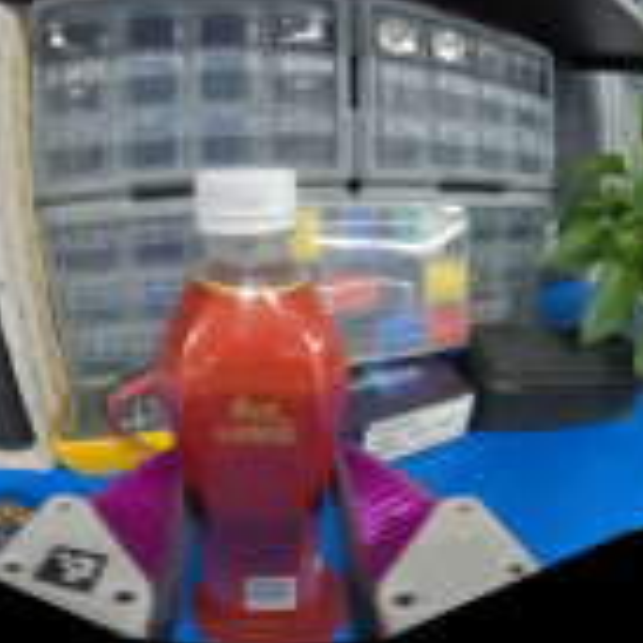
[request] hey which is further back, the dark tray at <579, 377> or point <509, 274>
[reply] Point <509, 274>
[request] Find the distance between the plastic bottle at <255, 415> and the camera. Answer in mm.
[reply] About 103 mm
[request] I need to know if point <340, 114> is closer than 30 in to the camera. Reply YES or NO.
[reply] YES
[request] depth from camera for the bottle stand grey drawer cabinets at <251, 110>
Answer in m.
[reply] About 0.300 m
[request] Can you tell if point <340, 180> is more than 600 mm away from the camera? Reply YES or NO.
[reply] NO
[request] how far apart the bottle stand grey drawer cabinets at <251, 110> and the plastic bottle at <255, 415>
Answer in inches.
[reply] About 11.0 in
